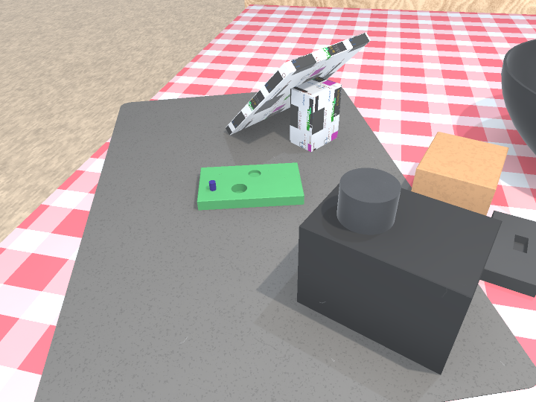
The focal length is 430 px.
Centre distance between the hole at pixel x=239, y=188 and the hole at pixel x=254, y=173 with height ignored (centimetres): 2.7
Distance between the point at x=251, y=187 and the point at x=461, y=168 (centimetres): 17.6
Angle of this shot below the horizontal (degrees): 38
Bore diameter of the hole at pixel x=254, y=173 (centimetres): 1.2
